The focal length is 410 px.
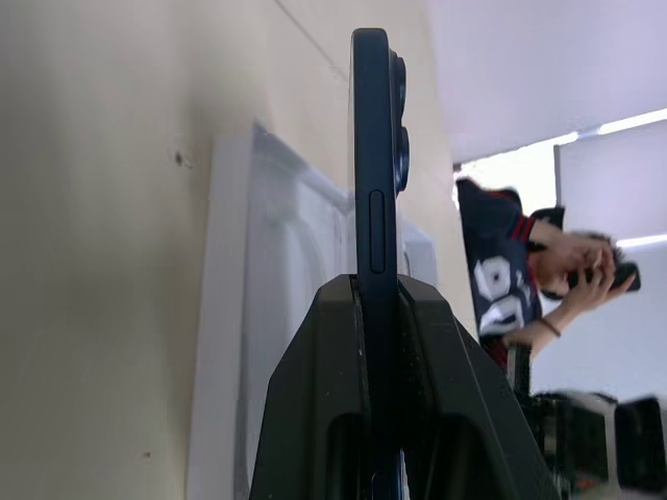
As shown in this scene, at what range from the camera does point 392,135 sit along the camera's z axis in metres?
0.09

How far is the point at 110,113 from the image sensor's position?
0.12 m

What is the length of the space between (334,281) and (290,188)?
10.8cm

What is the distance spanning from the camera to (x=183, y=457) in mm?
123

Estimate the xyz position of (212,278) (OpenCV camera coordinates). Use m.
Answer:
(-0.042, 0.009, 0.141)

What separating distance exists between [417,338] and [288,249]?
11.9 centimetres

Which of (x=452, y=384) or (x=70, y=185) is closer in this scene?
(x=452, y=384)

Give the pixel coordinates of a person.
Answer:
(516, 275)

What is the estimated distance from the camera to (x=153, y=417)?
116mm

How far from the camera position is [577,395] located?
24.9 centimetres

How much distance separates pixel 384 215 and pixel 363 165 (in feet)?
0.04

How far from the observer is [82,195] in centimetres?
10.9

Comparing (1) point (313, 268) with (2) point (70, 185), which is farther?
(1) point (313, 268)

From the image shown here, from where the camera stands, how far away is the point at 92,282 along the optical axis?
107 mm

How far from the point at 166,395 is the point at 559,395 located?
23.3 cm

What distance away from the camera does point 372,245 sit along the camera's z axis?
0.08 meters

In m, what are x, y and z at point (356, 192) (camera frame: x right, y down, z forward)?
(0.005, -0.013, 0.086)

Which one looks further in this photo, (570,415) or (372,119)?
(570,415)
